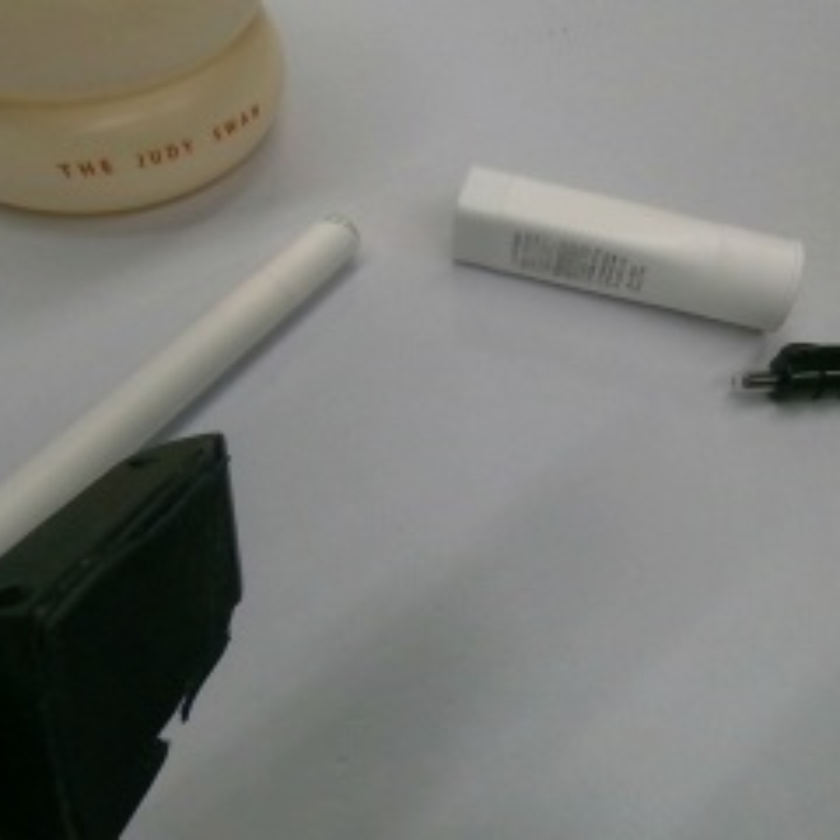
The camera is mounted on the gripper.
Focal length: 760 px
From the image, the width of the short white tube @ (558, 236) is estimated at 0.9in.
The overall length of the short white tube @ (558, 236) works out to 3.5in.
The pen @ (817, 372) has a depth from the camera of 7.4in.
